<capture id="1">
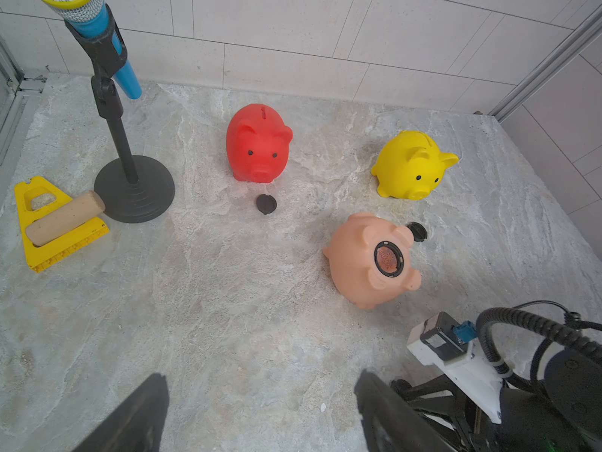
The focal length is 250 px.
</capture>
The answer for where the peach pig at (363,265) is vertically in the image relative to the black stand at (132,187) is down.
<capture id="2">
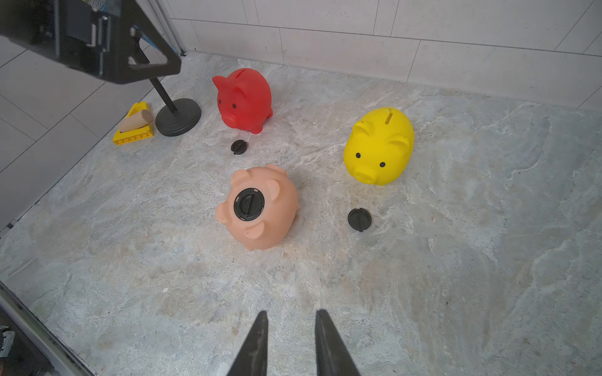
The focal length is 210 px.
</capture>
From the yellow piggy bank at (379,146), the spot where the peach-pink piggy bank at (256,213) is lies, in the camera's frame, 17.3 cm to the left, 8.7 cm down and 1.9 cm back.
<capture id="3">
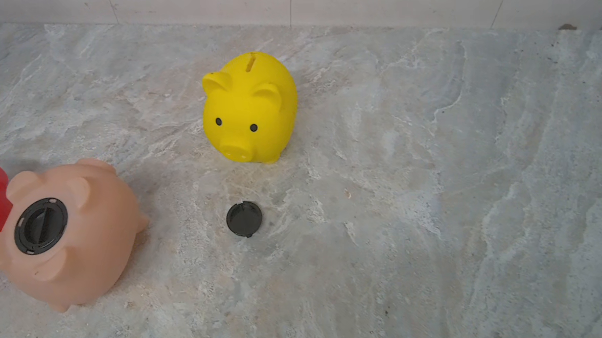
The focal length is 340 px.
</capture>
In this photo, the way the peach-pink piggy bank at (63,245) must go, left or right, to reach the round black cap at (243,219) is right.
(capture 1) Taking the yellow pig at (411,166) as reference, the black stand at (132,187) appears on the left side in the photo.
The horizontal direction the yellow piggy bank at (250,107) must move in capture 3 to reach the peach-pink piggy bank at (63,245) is left.
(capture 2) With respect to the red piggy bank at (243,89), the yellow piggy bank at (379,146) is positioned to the right in the frame.
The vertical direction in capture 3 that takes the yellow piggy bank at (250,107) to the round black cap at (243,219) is down.
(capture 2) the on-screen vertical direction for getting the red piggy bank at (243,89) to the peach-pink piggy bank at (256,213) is down
